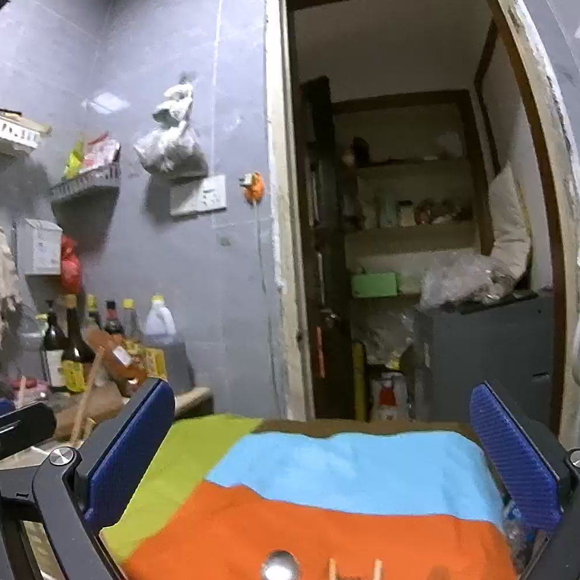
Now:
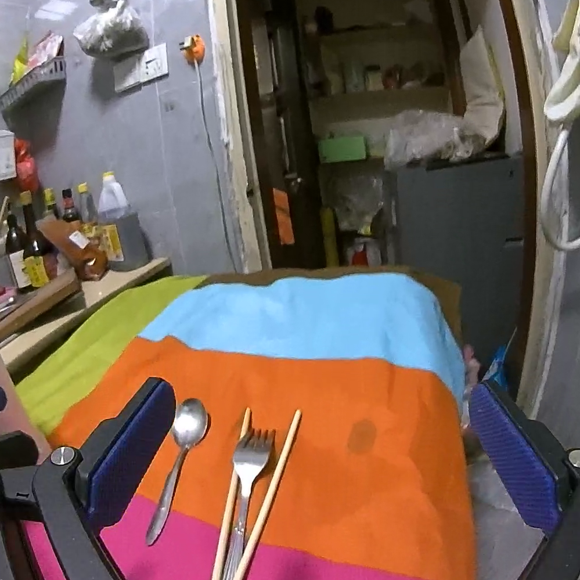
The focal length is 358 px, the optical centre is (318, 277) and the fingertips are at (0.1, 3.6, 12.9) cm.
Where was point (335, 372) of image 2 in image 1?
[407, 526]
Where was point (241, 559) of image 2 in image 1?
out of view
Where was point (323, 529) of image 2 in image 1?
out of view
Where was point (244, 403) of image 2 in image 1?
[327, 553]
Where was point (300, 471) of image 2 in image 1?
out of view
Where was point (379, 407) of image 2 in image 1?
[450, 554]
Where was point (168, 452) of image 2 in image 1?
out of view
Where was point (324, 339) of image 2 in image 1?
[393, 496]
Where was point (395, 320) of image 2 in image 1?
[453, 477]
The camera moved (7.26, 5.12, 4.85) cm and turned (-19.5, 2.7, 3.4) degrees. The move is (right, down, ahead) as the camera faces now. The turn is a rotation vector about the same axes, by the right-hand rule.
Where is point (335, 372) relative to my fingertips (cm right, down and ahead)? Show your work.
Same point in image 1: (407, 526)
Lens distortion: too large to triangulate
Depth by eye ≈ 31.6 cm
Right of the camera ≈ 1.6 cm
Down from the camera ≈ 8.6 cm
From the fingertips = (right, down, depth) - fingertips = (1.6, 8.6, 31.6) - (0.1, 3.6, 12.9) = (1.5, 5.0, 18.7) cm
Between the fingers? no
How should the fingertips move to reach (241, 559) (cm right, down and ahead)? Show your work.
Same point in image 1: out of view, so can't triangulate
Depth by eye ≈ 14.8 cm
Right of the camera ≈ -4.2 cm
Down from the camera ≈ 15.5 cm
From the fingertips = (right, down, depth) - fingertips = (-4.2, 15.5, 14.8) - (0.1, 3.6, 12.9) = (-4.3, 11.9, 1.9) cm
Between the fingers? no
